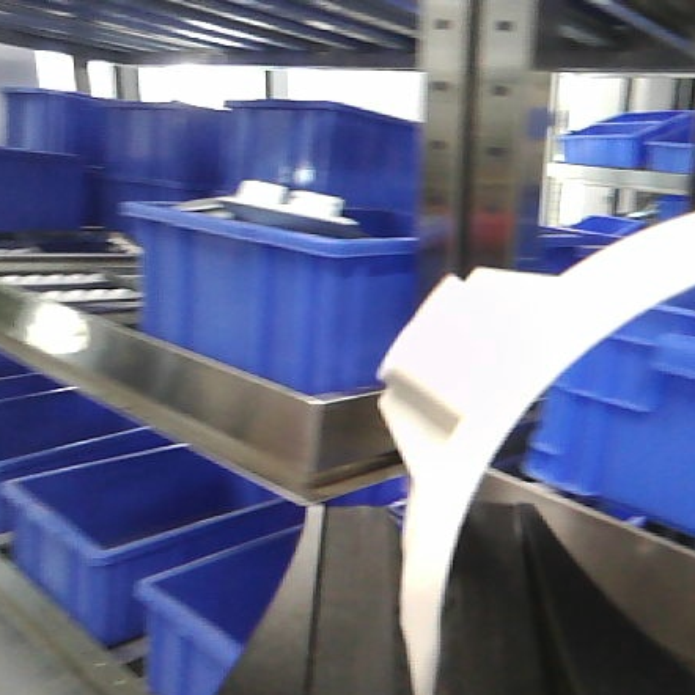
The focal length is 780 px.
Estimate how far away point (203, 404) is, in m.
0.826
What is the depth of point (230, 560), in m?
1.287
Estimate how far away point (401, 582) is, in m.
0.093
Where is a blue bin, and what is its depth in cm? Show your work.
Pixel: (302, 310)
Endpoints: (267, 378), (272, 228)
Size in pixels = √((272 - 267)² + (378 - 228)²) = 150 px
Physical size ≈ 14.7 cm
Depth = focal length · physical size / size in pixels = 780 · 14.7 / 150 = 76.4 cm
